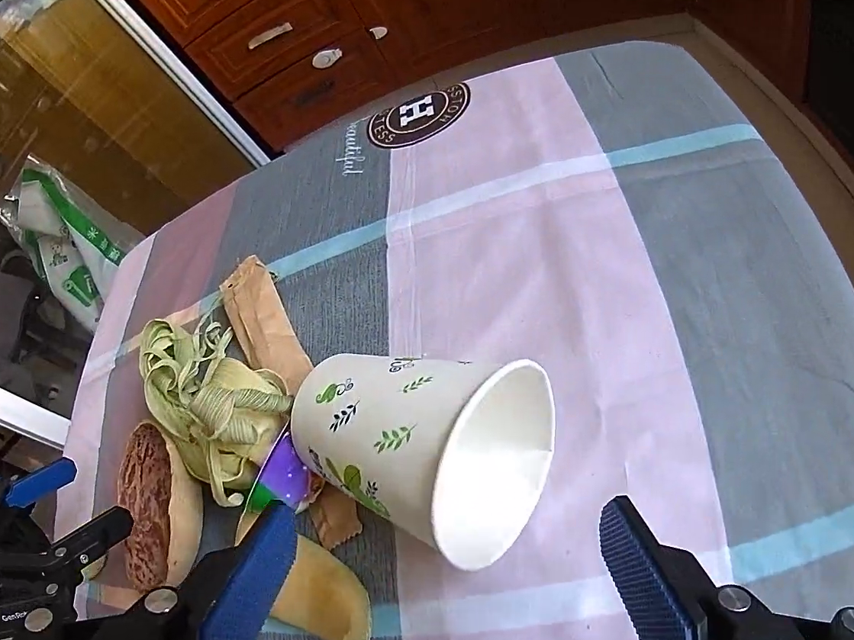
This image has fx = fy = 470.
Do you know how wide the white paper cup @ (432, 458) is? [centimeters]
Roughly 5.8 cm.
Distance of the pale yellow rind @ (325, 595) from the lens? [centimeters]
Roughly 17.7 cm.
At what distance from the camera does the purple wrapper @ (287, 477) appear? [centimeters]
Roughly 18.1 cm.
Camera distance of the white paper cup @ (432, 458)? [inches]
Roughly 4.9 in.
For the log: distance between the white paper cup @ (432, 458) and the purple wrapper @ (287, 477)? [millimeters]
Roughly 86 mm.
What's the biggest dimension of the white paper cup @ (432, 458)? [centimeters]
Roughly 9.6 cm.
